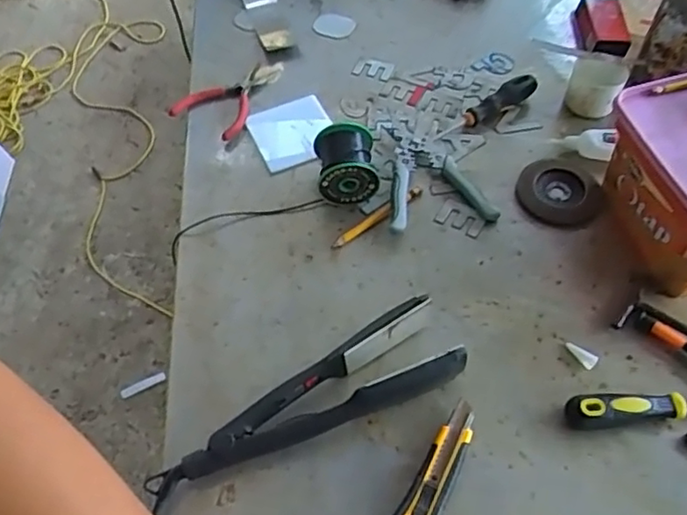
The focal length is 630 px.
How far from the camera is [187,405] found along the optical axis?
0.61 meters

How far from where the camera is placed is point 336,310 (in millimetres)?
666

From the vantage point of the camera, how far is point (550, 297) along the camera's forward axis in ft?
2.20

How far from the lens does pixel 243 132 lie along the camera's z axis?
2.670 feet

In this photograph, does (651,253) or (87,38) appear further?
(87,38)

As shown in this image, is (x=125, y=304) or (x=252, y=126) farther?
(x=125, y=304)

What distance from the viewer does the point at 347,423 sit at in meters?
0.59

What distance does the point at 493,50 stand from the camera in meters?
0.90

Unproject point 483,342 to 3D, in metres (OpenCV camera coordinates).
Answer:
(0.143, 0.087, 0.645)

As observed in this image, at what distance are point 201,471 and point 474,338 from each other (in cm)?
29.5

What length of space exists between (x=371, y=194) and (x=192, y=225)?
214 millimetres

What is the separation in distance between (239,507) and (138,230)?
1.27m

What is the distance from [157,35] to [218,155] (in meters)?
1.58

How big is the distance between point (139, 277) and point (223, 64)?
0.84 m

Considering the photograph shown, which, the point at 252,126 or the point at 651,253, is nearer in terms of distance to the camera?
the point at 651,253

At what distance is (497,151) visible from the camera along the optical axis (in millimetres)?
801

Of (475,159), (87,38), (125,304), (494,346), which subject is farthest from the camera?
(87,38)

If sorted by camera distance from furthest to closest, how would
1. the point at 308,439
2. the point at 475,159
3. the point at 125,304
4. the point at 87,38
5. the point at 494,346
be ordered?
1. the point at 87,38
2. the point at 125,304
3. the point at 475,159
4. the point at 494,346
5. the point at 308,439

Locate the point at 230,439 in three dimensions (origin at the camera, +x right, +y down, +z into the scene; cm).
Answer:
(-10.1, 16.1, 55.7)

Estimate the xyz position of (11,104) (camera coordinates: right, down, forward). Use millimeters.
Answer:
(-1011, -466, 1913)

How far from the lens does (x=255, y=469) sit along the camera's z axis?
57.7cm

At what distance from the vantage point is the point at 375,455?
583mm

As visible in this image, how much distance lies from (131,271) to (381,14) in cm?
96.7
